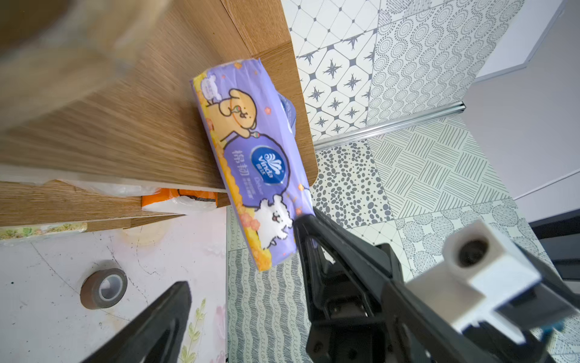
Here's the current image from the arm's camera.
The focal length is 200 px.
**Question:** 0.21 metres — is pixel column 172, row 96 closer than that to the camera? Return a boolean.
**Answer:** true

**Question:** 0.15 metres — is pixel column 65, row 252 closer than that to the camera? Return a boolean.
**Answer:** false

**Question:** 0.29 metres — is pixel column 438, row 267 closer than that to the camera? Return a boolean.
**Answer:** true

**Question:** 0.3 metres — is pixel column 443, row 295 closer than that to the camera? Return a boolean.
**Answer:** true

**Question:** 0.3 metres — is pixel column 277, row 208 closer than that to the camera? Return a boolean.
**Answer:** true

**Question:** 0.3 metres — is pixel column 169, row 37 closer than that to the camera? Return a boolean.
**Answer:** true

